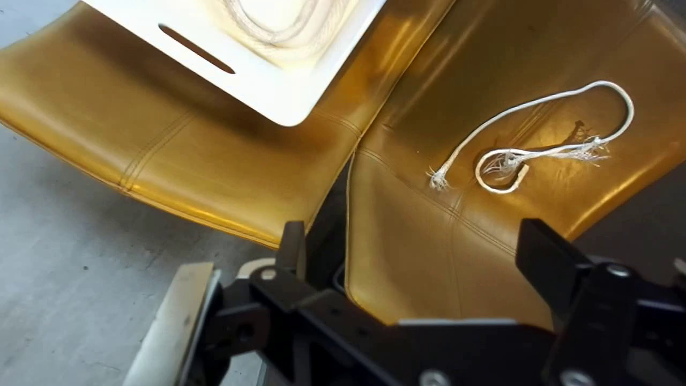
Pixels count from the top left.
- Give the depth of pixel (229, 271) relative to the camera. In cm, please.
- Around 61.2 centimetres.
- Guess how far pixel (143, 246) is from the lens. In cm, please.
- Around 53.8 centimetres.
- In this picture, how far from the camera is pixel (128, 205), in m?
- Around 0.568 metres.
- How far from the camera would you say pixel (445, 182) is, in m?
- Around 0.650 metres.
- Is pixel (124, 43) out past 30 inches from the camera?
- No.
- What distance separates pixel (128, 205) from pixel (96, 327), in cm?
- Around 19.3 centimetres.
